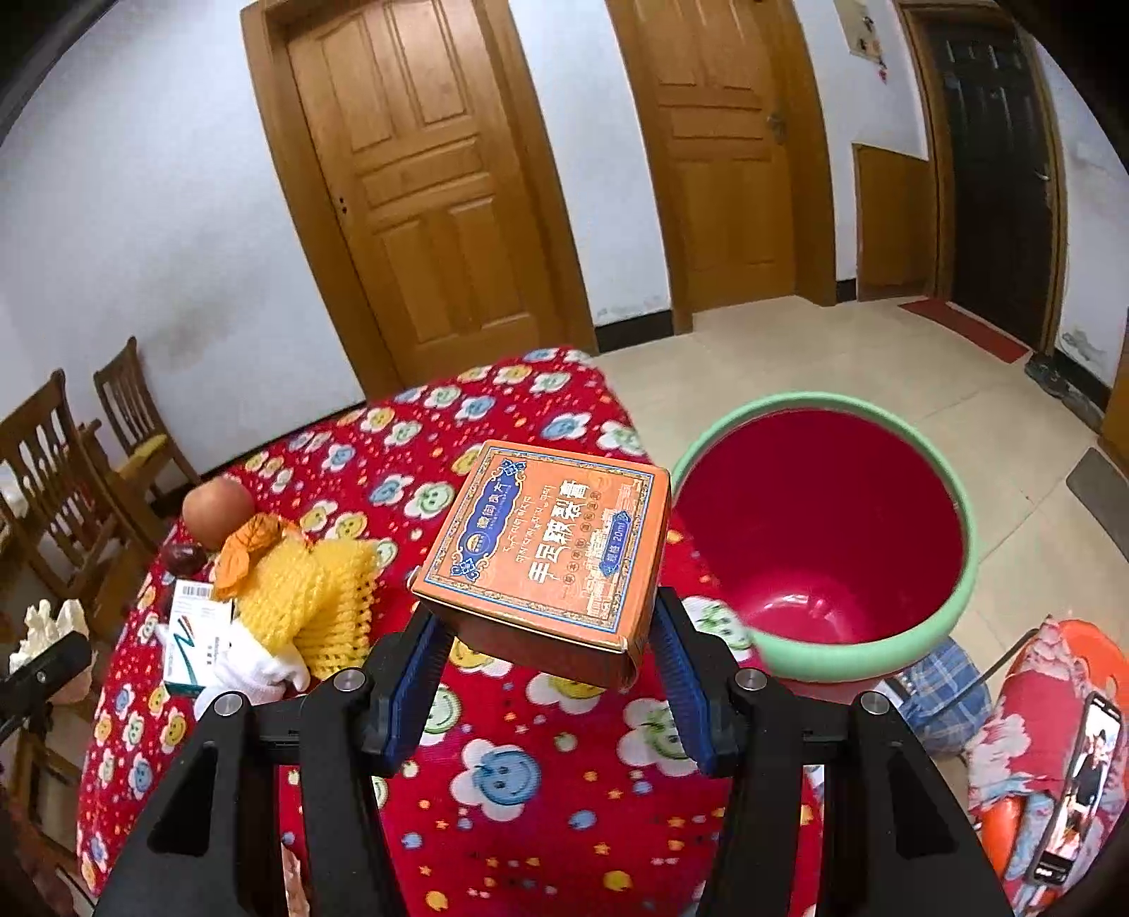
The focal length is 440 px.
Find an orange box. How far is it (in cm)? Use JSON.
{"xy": [538, 568], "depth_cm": 8.7}
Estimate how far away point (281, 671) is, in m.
0.182
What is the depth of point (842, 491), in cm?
34.4
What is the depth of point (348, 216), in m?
1.413
